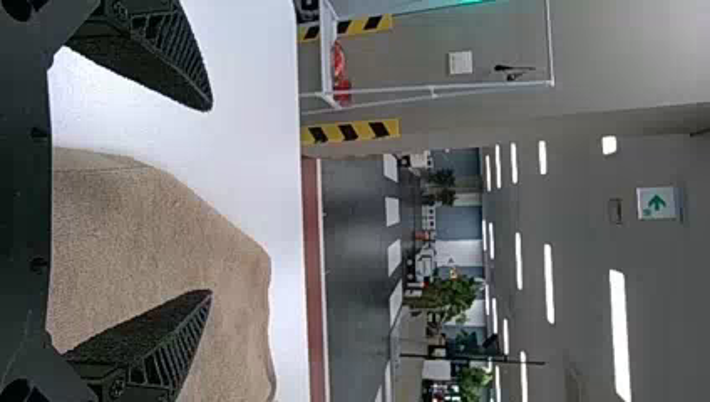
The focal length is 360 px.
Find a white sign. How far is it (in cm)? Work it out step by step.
Position in the image: (657, 196)
Edges: (656, 189), (658, 219)
Size in the image = √((658 - 656)² + (219 - 189)²) = 30 px
True size ≈ 21.7 cm
Distance = focal length · true size / size in the image = 360 · 21.7 / 30 = 260.4 cm
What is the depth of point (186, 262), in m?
0.314
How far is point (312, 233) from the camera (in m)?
2.939
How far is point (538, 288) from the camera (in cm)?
658.5
